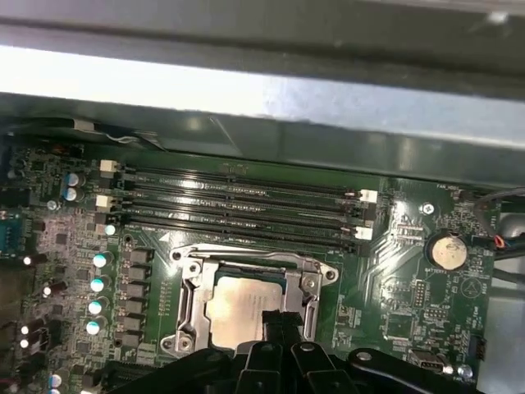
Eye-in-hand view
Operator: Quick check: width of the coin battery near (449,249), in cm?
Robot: approx. 2.1 centimetres
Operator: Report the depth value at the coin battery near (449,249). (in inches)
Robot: approx. 7.5 inches
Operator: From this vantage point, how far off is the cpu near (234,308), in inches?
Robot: approx. 7.6 inches
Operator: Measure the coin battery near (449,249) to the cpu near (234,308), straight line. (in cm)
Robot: approx. 13.2 centimetres
